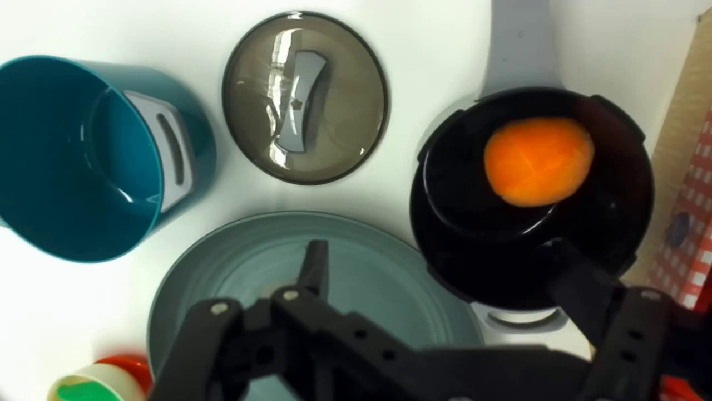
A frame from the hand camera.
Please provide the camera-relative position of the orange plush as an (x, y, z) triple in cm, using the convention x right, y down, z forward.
(10.1, -3.0, 22.5)
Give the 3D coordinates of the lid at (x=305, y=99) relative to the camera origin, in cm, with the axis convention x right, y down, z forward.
(-3.3, -6.5, 25.8)
